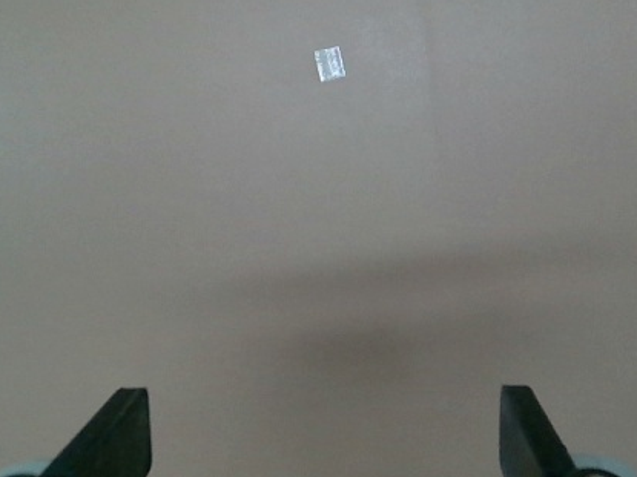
The gap from the gripper tips to the small white scrap at (329, 57) is around 0.436 metres.
